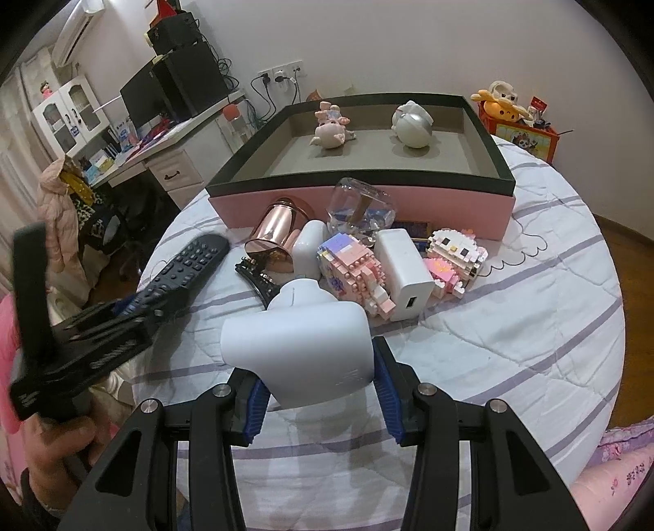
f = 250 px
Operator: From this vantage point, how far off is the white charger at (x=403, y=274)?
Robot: 141 mm
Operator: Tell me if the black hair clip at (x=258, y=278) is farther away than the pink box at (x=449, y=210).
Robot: yes
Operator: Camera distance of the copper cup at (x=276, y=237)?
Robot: 189 mm
